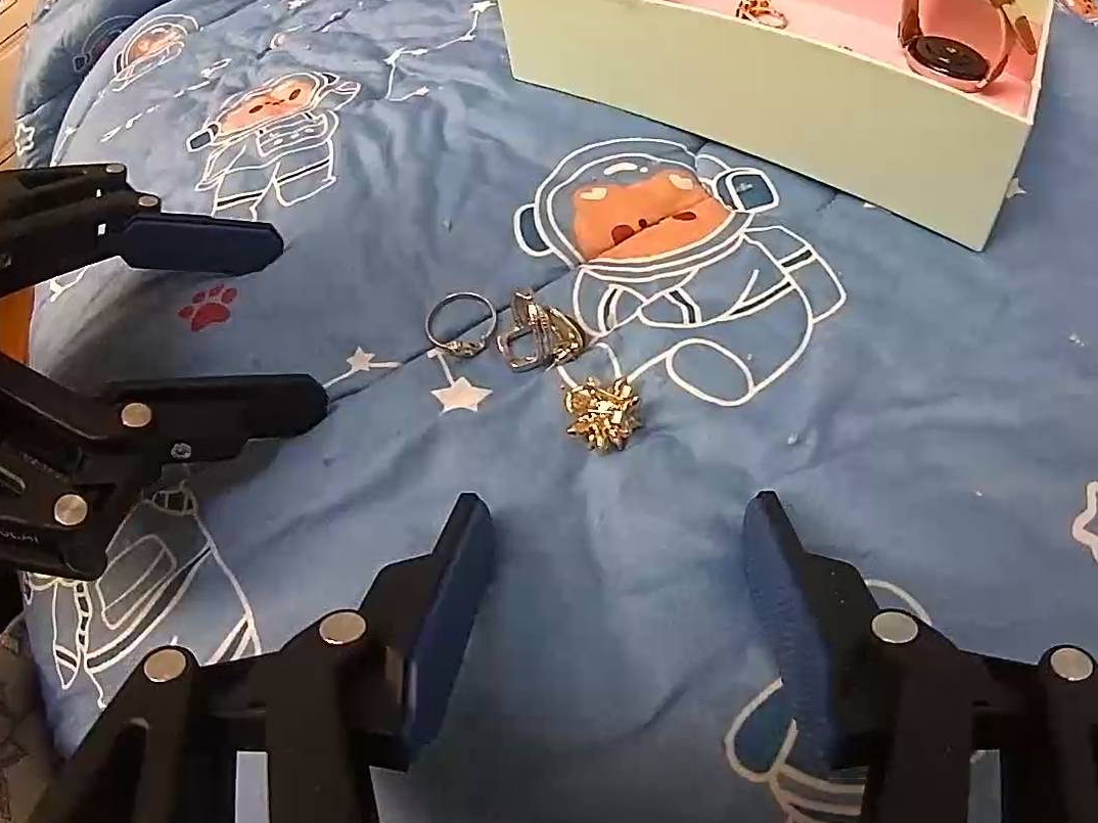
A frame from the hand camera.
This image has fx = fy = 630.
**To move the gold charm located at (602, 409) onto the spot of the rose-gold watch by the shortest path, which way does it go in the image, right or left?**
right

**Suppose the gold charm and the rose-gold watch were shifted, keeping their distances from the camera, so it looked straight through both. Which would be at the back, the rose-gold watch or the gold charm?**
the rose-gold watch

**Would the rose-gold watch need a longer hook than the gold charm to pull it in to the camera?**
yes

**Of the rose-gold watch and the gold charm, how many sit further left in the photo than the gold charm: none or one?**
none

